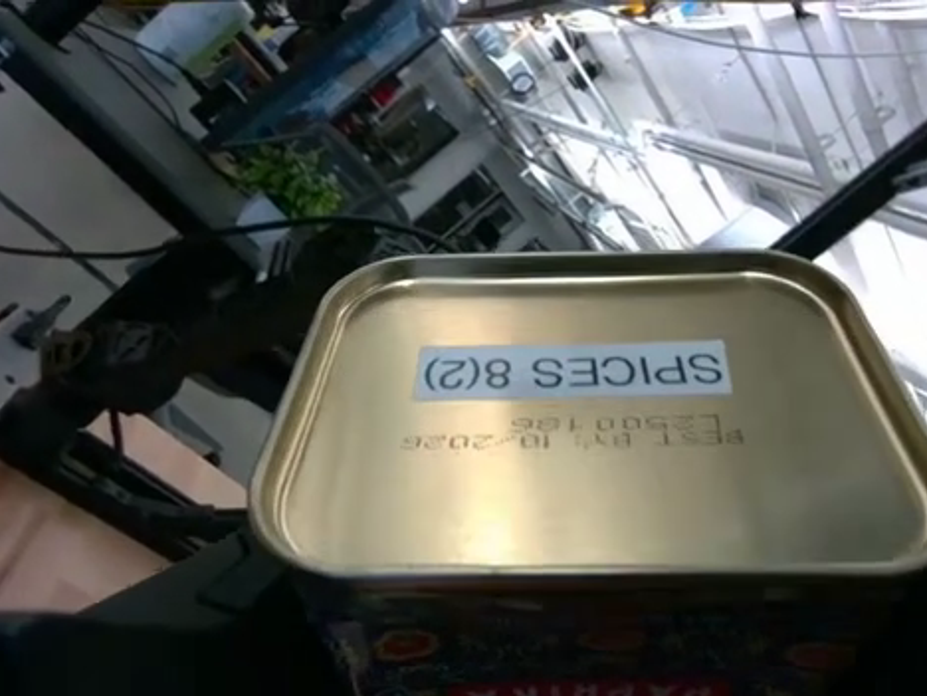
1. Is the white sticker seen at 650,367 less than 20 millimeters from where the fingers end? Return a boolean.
False
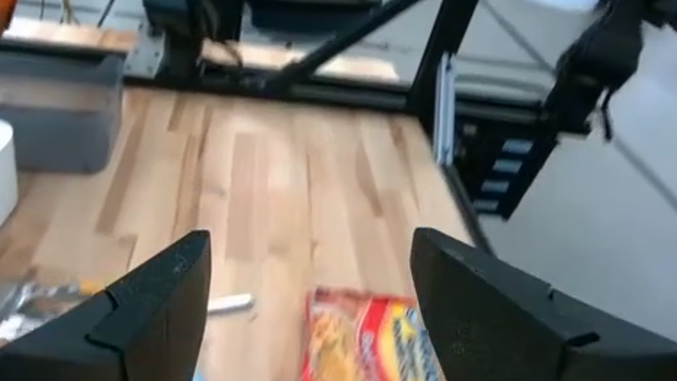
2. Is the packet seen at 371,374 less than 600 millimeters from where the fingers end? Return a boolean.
True
